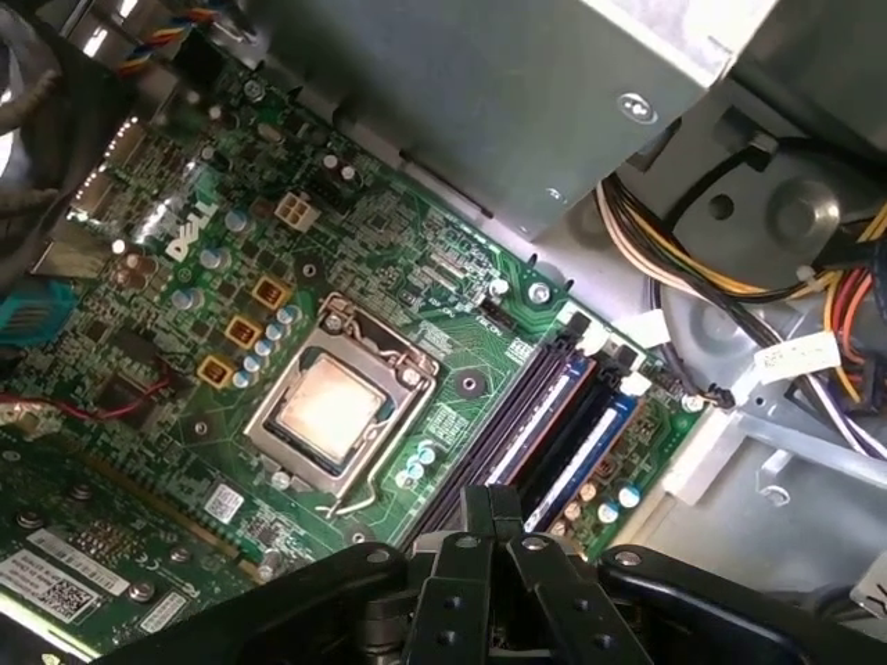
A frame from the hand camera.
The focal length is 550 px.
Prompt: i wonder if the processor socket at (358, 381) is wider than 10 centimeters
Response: No.

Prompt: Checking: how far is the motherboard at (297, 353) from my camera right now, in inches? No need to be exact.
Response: About 8 inches.

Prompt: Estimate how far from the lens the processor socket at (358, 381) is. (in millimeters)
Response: About 207 millimeters.

